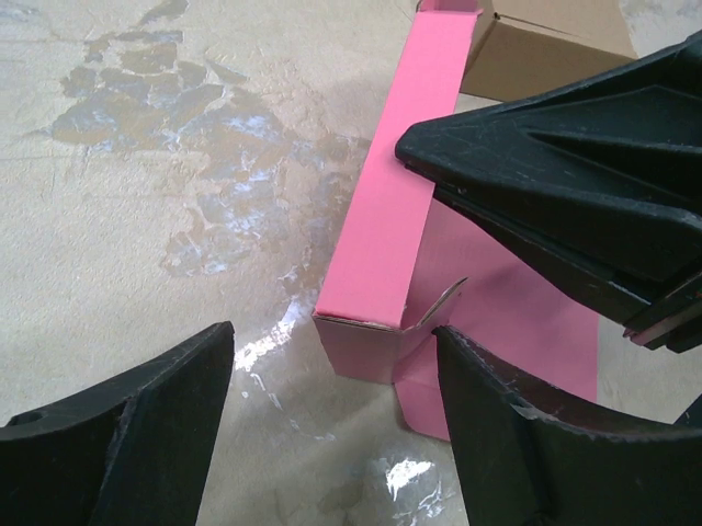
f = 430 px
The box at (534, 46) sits 20cm from the gripper's fingertips.
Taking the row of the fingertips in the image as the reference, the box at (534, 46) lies above it.
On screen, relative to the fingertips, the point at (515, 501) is lower.
